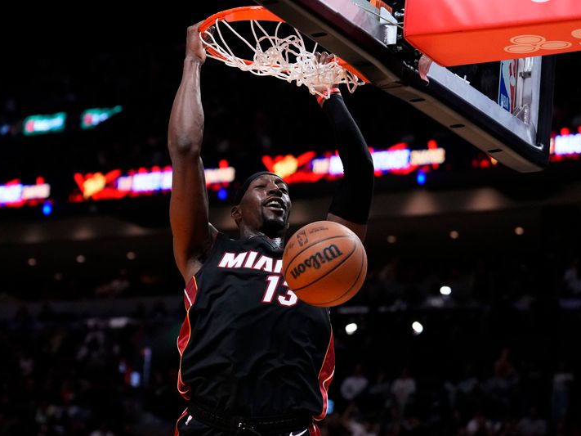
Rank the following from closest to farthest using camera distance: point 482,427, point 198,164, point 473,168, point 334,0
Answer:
point 334,0 → point 198,164 → point 482,427 → point 473,168

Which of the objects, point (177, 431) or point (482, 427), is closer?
point (177, 431)

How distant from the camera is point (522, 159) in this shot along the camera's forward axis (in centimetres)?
447

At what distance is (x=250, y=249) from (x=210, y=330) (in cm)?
44

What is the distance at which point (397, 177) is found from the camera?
15670 millimetres

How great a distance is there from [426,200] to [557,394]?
5.74 m

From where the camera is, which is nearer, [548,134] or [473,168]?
[548,134]

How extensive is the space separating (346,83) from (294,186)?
476 inches

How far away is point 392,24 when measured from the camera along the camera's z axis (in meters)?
3.79

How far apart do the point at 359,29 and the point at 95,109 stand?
802 inches

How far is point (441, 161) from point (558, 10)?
1183cm

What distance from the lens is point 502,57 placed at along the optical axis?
3.84 meters

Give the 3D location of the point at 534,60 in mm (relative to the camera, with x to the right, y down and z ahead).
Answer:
(1142, -740, 4576)

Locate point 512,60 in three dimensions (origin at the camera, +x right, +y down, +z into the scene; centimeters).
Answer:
(102, -72, 450)

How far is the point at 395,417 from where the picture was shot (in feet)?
39.9

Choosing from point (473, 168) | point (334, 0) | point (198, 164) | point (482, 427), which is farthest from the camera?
point (473, 168)

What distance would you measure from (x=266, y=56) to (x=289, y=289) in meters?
1.21

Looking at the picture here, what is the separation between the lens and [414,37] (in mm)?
3678

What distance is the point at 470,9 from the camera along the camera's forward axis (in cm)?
361

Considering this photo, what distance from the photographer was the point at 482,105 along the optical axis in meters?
4.21

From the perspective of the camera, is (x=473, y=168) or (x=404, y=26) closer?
(x=404, y=26)

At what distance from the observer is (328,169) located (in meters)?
15.9

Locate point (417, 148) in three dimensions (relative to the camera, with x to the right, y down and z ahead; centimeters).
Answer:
(201, -109, 1535)
